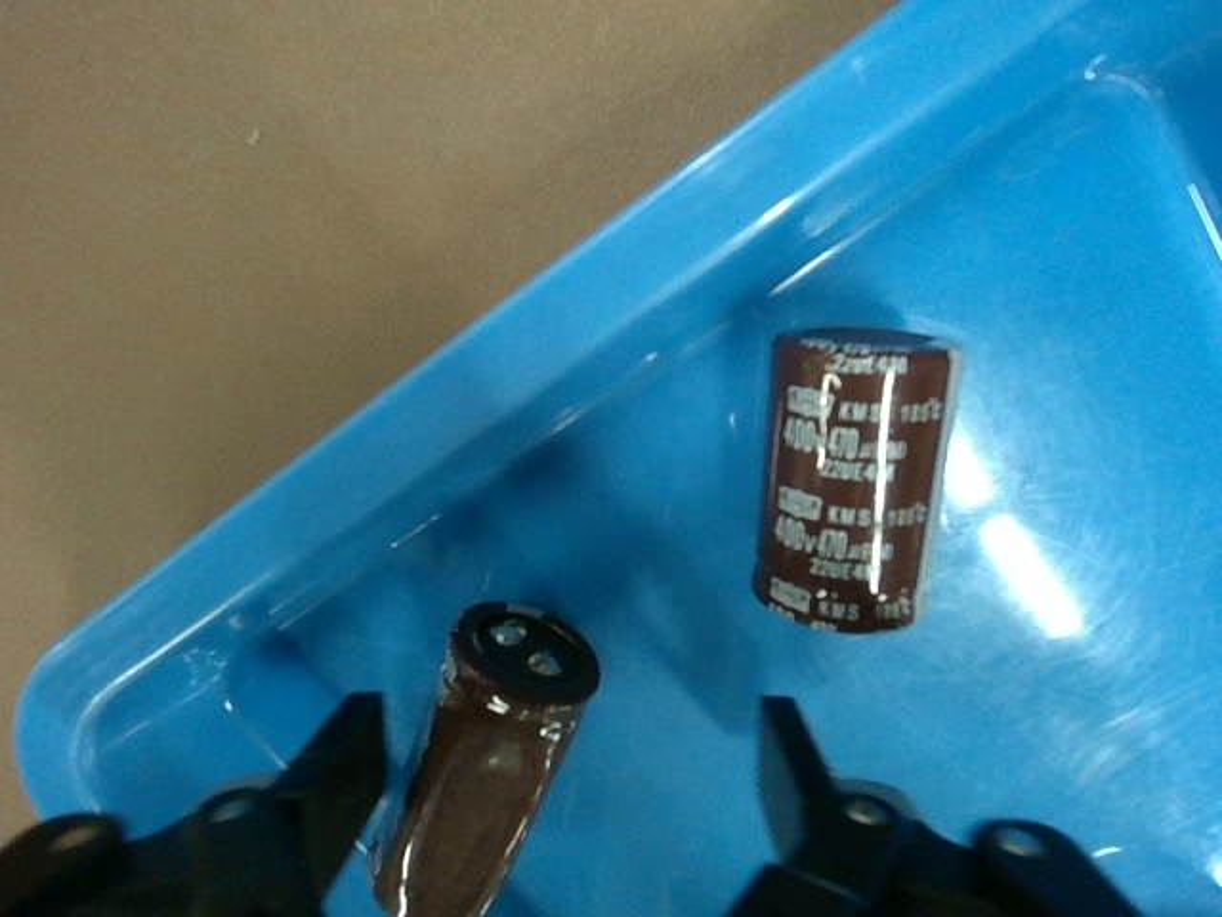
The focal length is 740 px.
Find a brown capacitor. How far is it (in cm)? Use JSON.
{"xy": [487, 774], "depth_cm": 13.1}
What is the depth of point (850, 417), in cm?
10.9
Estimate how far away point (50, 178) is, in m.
0.14
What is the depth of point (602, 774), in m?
0.17
